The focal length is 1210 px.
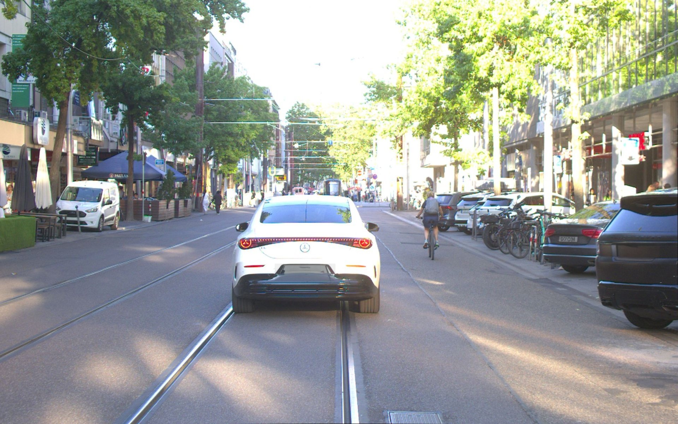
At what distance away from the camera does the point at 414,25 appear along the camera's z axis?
57453 mm

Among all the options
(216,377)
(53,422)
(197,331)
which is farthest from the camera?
(197,331)

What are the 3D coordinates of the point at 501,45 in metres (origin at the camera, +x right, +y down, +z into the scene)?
(5.58, -5.44, 40.98)

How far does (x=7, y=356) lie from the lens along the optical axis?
1107 cm

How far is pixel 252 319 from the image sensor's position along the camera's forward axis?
14.6m

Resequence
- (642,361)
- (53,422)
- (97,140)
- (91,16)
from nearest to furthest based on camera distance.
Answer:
1. (53,422)
2. (642,361)
3. (91,16)
4. (97,140)

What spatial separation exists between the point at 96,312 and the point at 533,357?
6.10 metres

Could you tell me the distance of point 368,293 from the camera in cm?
1382

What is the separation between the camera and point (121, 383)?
378 inches

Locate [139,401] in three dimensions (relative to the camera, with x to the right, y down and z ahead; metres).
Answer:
(-1.46, 1.42, 8.92)

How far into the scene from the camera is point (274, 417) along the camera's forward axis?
8201 millimetres

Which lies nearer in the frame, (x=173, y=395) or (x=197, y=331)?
(x=173, y=395)

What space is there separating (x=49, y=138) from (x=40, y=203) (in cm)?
995

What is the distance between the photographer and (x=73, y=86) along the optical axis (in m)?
39.8

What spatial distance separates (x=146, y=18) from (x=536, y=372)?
29.4 metres

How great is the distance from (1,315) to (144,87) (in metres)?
41.6

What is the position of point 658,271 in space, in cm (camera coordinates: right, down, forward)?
(355, 70, 1333)

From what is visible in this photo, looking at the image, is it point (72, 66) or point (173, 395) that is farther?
point (72, 66)

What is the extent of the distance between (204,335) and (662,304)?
4.96 meters

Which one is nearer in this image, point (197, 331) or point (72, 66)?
point (197, 331)

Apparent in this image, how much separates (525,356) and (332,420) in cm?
397

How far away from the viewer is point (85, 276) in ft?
70.9

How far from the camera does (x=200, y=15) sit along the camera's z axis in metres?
41.4
